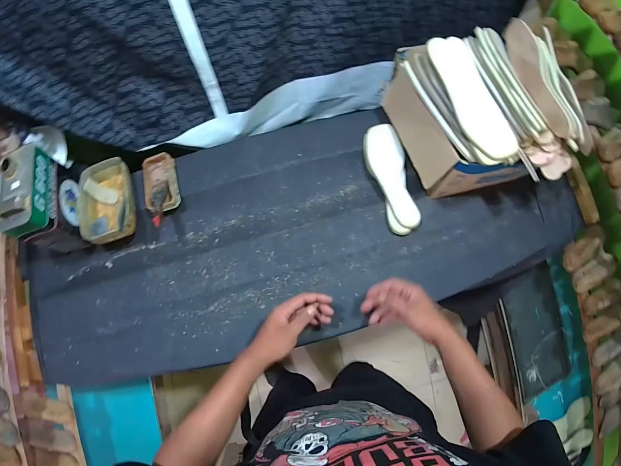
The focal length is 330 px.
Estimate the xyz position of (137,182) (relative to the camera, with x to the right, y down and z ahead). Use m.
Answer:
(-0.391, -0.119, 0.681)

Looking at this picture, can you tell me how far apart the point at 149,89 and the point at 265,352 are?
61.2 cm

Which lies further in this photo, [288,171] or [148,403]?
[148,403]

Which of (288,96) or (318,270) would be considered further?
(288,96)

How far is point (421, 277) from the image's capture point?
26.10 inches

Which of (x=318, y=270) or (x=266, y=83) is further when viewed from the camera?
(x=266, y=83)

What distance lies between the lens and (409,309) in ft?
1.67

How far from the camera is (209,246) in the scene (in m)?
0.67

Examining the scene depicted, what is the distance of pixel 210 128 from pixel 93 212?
356 millimetres

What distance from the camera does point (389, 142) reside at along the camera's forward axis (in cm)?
71.0

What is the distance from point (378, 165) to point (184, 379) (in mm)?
1209

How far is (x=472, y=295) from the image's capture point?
1.19m

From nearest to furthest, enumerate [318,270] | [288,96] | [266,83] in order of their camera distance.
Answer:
[318,270] → [266,83] → [288,96]

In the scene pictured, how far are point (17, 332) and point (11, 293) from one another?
0.11 meters

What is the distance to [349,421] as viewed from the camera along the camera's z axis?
35.2 cm

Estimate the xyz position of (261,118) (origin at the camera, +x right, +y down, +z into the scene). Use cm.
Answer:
(-13.1, -31.4, 87.1)

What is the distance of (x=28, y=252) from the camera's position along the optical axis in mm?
646

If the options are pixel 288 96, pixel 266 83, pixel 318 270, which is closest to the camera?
pixel 318 270

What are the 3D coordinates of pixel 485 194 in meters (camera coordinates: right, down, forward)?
(0.419, -0.094, 0.713)

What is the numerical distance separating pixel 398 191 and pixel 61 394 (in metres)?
0.92

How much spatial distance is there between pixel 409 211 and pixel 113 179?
661mm

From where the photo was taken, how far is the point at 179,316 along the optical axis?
0.62 m

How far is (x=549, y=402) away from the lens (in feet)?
2.67
